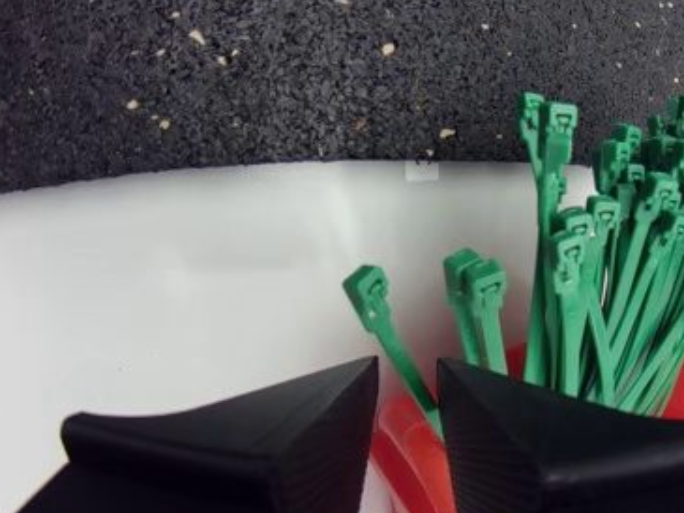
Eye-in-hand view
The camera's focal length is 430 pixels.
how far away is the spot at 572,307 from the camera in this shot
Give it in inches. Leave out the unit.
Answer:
3.9
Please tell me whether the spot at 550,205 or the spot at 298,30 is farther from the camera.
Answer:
spot at 298,30
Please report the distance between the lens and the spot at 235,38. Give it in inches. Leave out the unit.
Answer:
4.7
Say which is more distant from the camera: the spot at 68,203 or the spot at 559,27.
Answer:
spot at 559,27
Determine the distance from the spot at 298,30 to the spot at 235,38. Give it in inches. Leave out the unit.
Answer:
0.8
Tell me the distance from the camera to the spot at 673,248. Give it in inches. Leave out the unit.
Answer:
3.8
